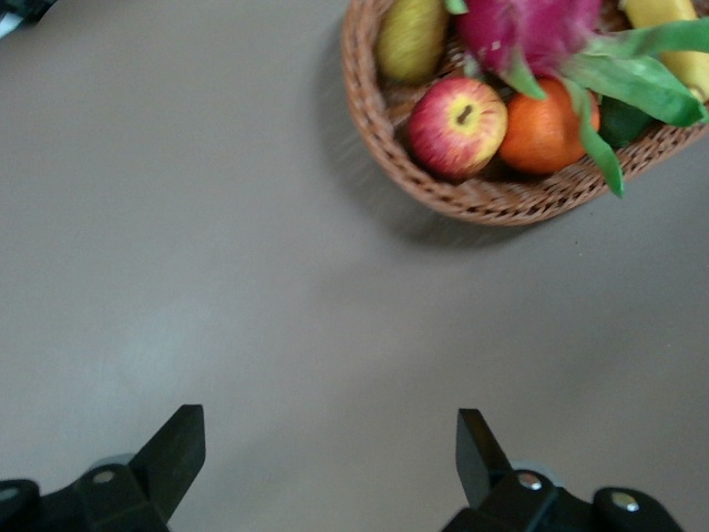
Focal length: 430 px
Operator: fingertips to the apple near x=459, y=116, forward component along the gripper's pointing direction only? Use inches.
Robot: ~6 inches
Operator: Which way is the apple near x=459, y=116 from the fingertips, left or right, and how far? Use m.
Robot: 0.08 meters right
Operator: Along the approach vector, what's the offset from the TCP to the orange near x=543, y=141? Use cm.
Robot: ~16 centimeters
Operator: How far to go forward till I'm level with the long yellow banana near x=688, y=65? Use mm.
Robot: ~167 millimeters
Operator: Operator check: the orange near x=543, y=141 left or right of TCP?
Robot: right
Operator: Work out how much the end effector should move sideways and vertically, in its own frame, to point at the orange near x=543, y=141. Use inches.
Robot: 6 inches right, then 6 inches up
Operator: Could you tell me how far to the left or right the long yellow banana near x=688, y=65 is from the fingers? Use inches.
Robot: 10 inches right
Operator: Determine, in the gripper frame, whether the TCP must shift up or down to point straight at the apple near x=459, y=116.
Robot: up
